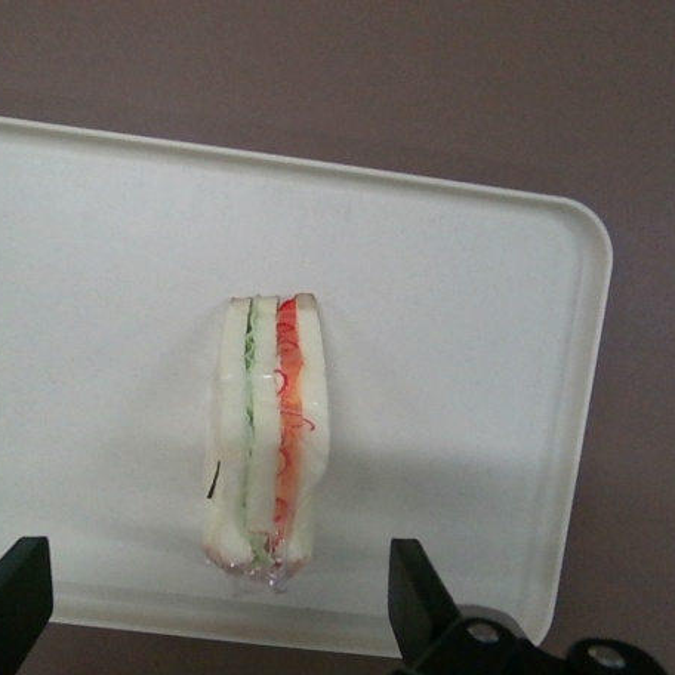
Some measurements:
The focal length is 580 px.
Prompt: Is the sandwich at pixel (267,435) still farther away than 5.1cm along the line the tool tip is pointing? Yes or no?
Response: yes

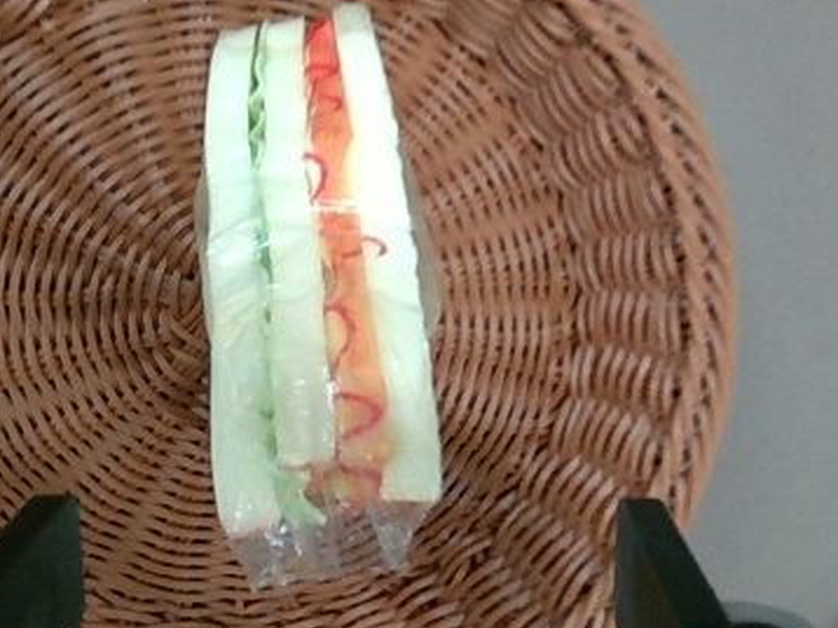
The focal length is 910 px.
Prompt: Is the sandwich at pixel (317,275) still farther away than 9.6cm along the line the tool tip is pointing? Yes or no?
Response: no

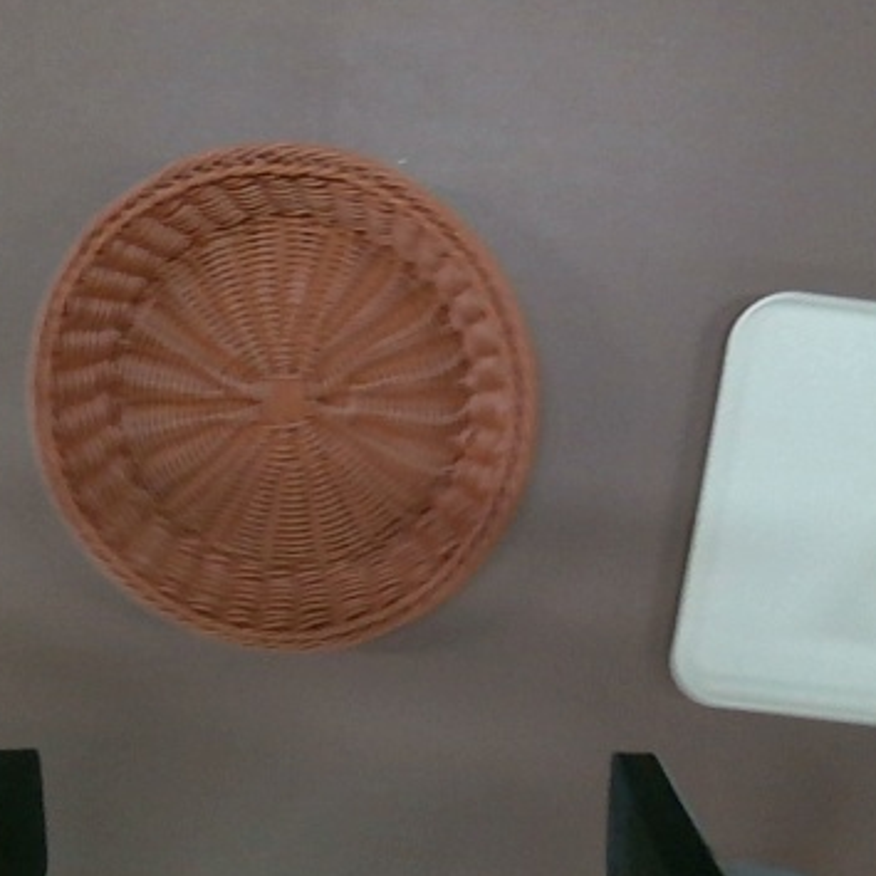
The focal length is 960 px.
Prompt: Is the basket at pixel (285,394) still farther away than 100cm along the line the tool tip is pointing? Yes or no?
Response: no

